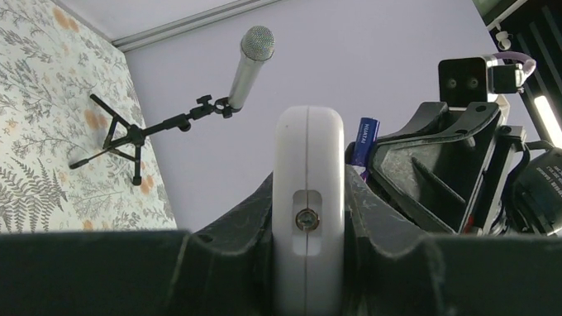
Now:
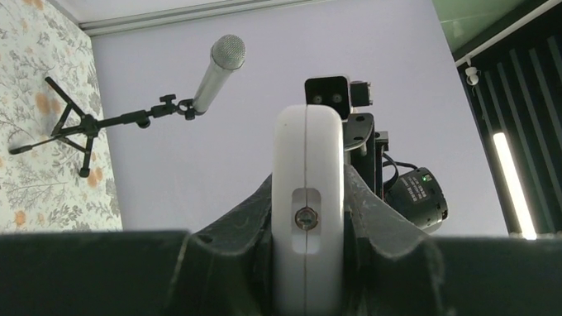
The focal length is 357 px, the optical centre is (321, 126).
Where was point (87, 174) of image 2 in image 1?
[139, 182]
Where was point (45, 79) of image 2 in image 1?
[90, 96]
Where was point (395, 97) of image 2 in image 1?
[427, 70]
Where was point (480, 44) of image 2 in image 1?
[508, 6]
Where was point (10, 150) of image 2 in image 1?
[70, 165]
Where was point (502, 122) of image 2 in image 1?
[542, 84]
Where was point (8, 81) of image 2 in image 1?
[59, 102]
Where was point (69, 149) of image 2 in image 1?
[120, 160]
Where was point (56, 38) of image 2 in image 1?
[94, 57]
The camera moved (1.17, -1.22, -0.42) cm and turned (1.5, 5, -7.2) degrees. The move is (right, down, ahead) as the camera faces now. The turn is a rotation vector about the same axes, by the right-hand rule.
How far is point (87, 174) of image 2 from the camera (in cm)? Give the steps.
In image 1: (139, 182)
Lens distortion: small
With the camera's turn undone = (139, 182) rotated by (-1.5, -5, 7.2) degrees = (90, 168)
Disparity in y = 168 − 174 = -6 px, too small to triangulate
Depth by eye ≈ 67.0 cm
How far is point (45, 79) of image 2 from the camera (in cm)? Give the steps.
In image 1: (90, 96)
Lens distortion: small
With the camera's turn undone = (90, 96) rotated by (-1.5, -5, 7.2) degrees = (49, 71)
Disparity in y = 71 − 79 = -8 px, too small to triangulate
Depth by eye ≈ 62.2 cm
